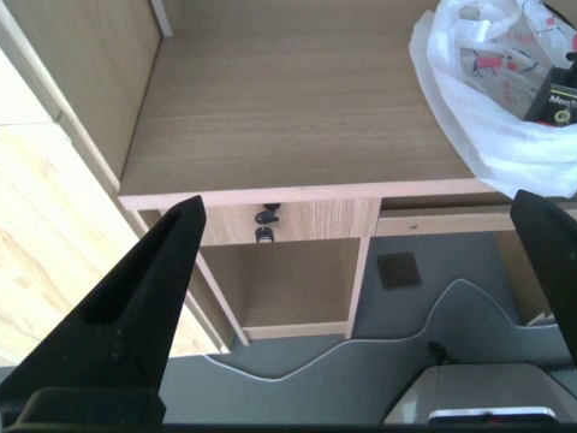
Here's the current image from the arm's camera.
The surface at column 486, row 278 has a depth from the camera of 1124 mm.
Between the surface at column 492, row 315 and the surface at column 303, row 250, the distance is 560 mm.
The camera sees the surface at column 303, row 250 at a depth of 1089 mm.
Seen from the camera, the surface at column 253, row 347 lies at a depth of 1052 mm.
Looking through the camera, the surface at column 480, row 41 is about 574 mm away.
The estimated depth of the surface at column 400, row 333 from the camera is 1046 mm.
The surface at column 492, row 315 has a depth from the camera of 1056 mm.
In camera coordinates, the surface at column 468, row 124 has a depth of 428 mm.
